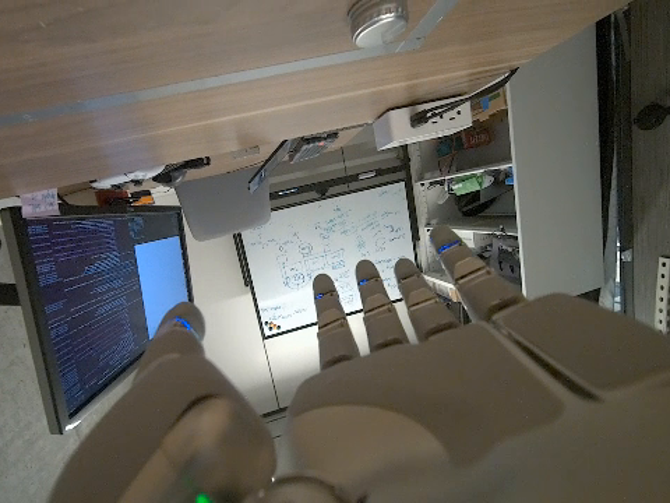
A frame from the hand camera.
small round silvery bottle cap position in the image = [378, 21]
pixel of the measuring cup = Can't see any measuring cup.
